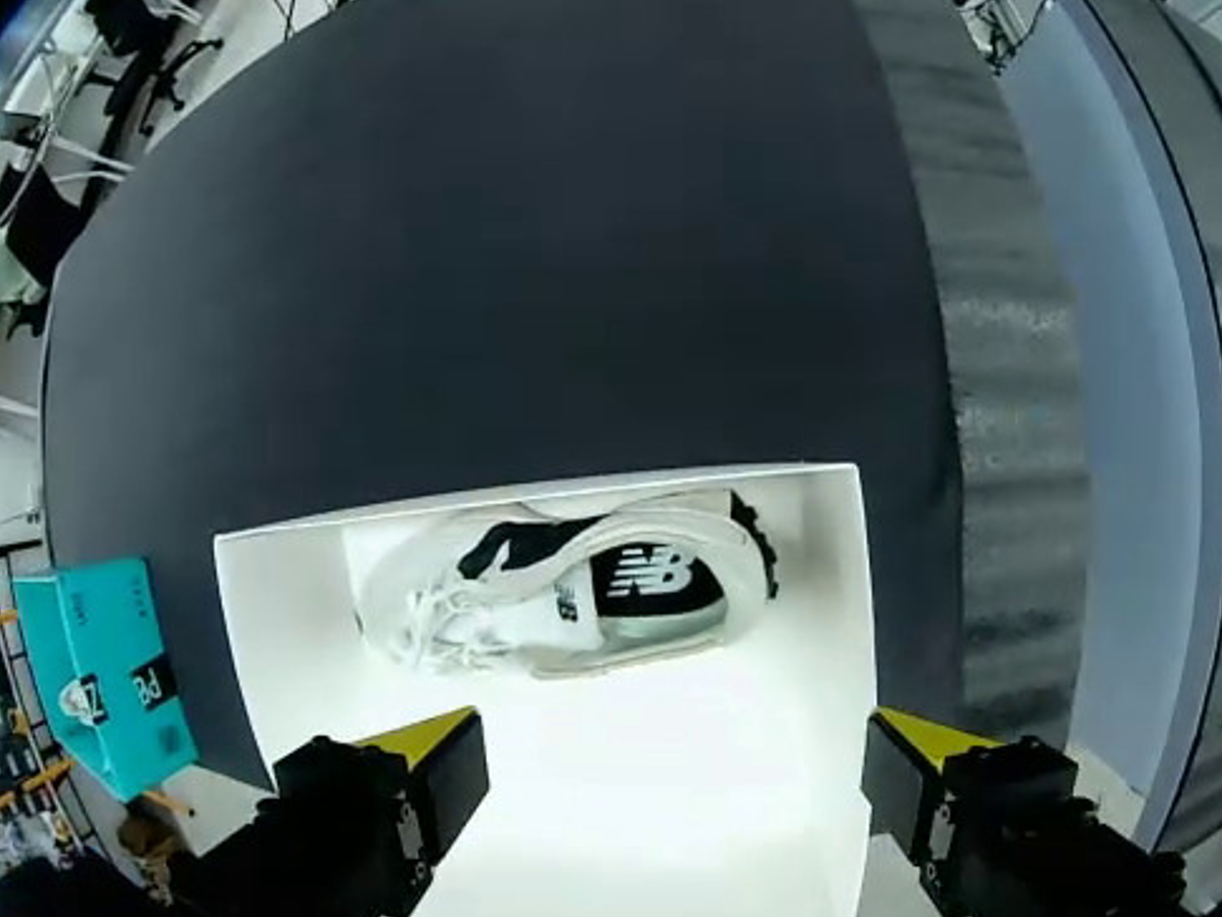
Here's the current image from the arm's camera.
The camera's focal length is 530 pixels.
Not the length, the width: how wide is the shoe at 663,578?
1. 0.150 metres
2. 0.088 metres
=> 2
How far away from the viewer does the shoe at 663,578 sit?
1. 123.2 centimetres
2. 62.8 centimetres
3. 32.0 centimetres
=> 3
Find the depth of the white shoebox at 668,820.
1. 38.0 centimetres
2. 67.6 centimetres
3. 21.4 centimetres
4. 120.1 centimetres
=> 1
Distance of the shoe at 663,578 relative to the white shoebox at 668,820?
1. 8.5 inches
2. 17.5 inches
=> 1
